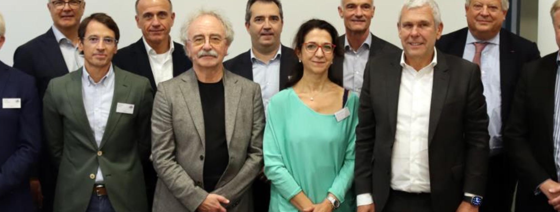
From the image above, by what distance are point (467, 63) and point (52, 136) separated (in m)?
1.94

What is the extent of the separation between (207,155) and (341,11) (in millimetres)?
1240

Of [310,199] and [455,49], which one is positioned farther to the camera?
[455,49]

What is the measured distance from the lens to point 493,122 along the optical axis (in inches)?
129

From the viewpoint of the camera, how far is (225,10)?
14.4 ft

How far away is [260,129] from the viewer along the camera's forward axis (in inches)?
116

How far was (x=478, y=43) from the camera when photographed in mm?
3354

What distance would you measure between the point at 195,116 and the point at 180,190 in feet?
1.11

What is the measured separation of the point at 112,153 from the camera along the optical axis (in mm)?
2928

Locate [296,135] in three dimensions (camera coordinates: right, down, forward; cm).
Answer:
(7, 13, 276)

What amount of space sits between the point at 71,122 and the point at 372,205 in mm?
1430

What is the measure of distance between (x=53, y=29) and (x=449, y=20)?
100 inches

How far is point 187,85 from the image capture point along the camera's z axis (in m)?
2.91

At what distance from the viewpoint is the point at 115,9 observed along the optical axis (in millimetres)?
4370

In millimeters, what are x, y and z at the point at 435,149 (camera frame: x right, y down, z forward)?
(650, 184, 2647)

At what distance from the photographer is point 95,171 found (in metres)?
2.91

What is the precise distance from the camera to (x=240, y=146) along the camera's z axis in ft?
9.46

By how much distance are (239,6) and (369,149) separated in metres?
1.95

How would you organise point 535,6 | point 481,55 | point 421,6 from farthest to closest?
point 535,6 > point 481,55 > point 421,6

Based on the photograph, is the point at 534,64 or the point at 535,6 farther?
the point at 535,6

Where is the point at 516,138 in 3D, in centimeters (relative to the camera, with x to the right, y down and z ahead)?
(112, 15, 299)

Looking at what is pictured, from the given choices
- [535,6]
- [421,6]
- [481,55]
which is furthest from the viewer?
[535,6]

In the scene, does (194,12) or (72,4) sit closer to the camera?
(194,12)
